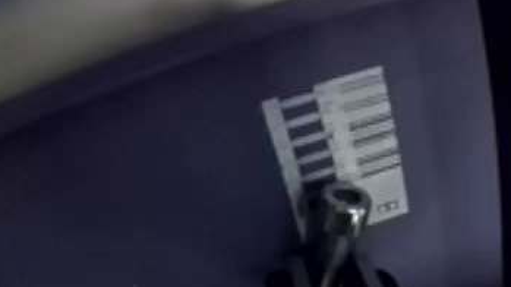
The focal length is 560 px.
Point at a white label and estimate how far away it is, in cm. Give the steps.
Position in the image: (330, 125)
Edges: (282, 170), (397, 139)
Span in pixels = √((397 - 282)² + (170 - 139)²) = 119 px
True span ≈ 3.6 cm
Depth = focal length · true span / span in pixels = 560 · 3.6 / 119 = 16.9 cm
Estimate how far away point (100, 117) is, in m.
0.151
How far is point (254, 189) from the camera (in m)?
0.166
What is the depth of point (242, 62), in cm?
14.6
